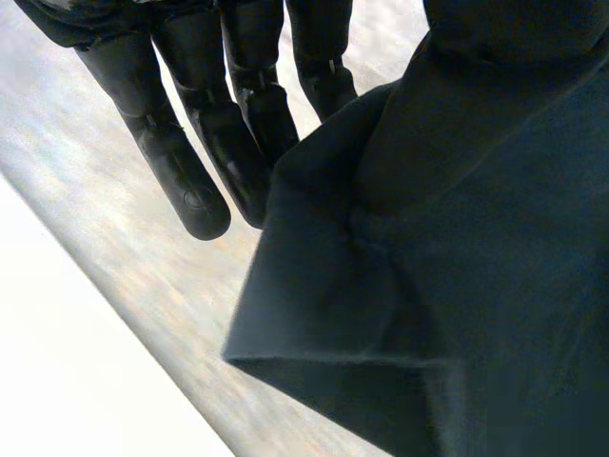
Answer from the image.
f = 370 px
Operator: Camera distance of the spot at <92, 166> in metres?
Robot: About 0.679 m.
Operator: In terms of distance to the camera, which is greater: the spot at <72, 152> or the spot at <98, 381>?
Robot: The spot at <72, 152>.
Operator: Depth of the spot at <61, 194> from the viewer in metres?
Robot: About 0.680 m.
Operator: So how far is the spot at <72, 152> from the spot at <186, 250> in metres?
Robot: About 0.289 m.
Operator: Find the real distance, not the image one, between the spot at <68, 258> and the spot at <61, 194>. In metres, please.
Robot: About 0.122 m.
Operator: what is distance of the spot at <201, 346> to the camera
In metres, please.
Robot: About 0.628 m.
